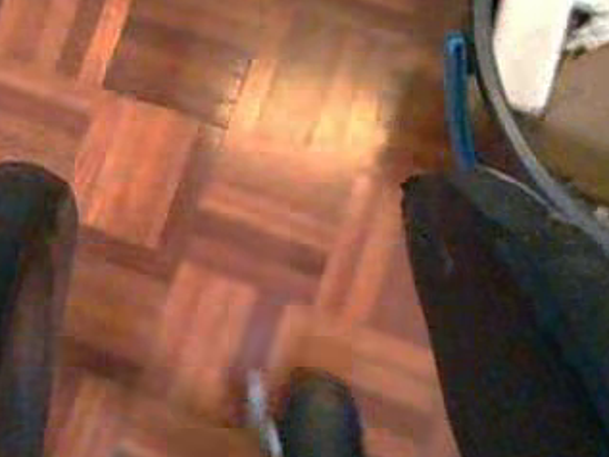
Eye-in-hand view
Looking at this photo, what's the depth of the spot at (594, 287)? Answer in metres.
Roughly 0.071m from the viewpoint.
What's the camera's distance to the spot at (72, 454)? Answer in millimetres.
It's roughly 681mm from the lens.
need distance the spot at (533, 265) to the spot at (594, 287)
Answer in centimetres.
Best guess: 0.5cm.
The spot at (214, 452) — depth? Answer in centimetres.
It's 67.6cm away.
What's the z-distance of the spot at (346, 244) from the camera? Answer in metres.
0.674m.
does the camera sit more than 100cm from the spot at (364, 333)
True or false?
false
